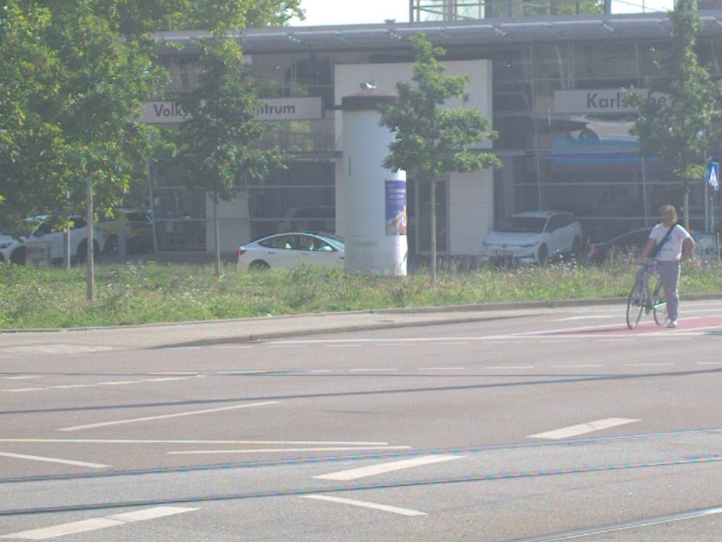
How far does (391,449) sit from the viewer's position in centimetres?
1562

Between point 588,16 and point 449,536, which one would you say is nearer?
point 449,536

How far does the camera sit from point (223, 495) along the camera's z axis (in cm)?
1307

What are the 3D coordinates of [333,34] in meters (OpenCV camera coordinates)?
(-0.90, -7.48, 78.15)

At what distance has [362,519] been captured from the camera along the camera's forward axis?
39.4ft

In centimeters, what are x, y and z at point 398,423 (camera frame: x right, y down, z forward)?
(26, 106, 1721)

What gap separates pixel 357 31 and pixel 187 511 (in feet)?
217

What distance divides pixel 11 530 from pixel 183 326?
21.6m

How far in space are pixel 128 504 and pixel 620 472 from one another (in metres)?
3.07

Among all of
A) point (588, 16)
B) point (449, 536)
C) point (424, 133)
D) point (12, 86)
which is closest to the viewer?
point (449, 536)

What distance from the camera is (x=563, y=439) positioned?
1618cm

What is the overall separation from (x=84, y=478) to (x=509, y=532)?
3.36 meters

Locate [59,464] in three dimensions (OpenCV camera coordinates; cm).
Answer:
(-181, 115, 1469)

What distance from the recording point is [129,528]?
1156cm

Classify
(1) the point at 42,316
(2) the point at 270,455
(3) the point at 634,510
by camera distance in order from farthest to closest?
(1) the point at 42,316, (2) the point at 270,455, (3) the point at 634,510

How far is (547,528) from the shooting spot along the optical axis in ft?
38.5

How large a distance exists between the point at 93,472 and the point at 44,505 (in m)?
1.69

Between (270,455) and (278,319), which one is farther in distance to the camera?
(278,319)

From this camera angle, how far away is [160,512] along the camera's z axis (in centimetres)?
1229

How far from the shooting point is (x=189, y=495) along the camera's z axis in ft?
42.4

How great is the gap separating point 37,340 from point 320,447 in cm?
1534

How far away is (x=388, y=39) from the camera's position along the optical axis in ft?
257

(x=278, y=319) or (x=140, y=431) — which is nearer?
(x=140, y=431)
